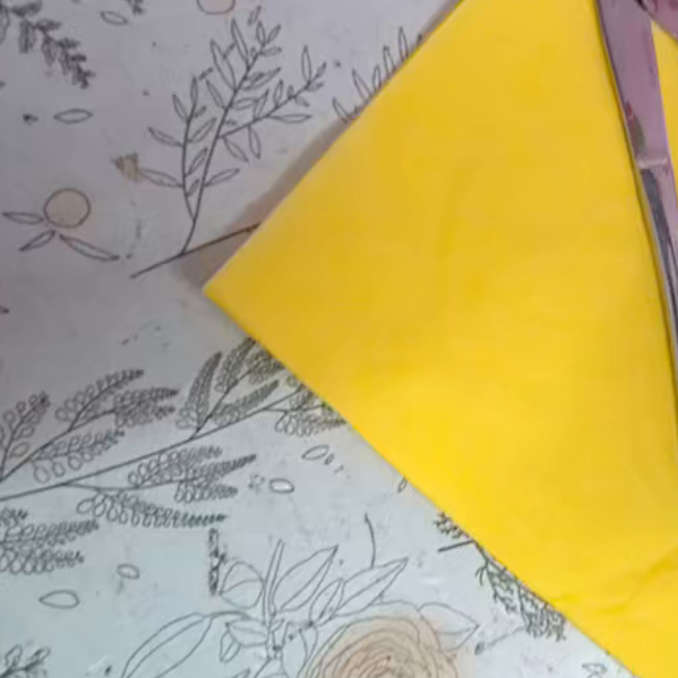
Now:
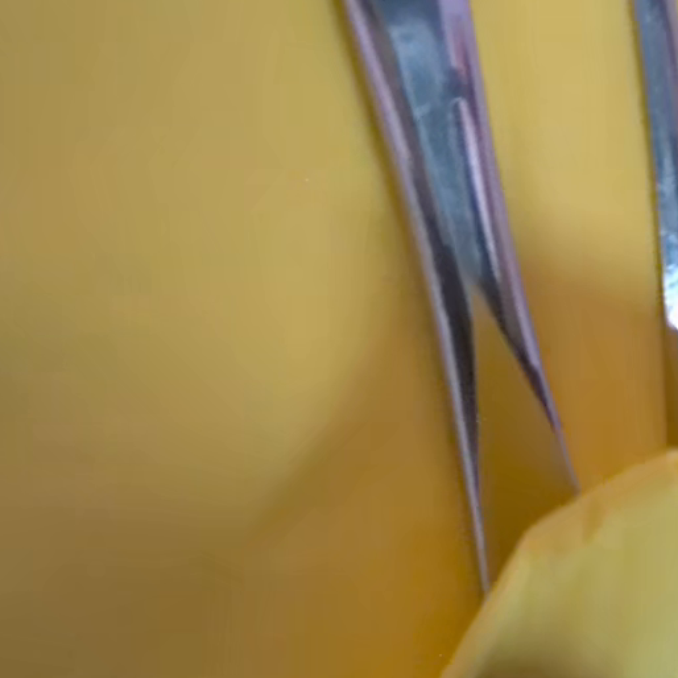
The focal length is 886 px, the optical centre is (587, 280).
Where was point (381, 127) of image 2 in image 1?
[646, 225]
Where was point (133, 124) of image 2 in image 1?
[580, 218]
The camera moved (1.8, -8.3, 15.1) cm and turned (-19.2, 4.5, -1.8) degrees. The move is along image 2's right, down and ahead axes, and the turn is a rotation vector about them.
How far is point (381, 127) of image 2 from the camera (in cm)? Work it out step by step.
Same point in image 1: (646, 225)
Lens distortion: small, but non-square pixels can throw off triangulation
Depth ≈ 8.2 cm
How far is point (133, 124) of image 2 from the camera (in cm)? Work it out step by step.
Same point in image 1: (580, 218)
Lens distortion: small, but non-square pixels can throw off triangulation
Depth ≈ 7.2 cm
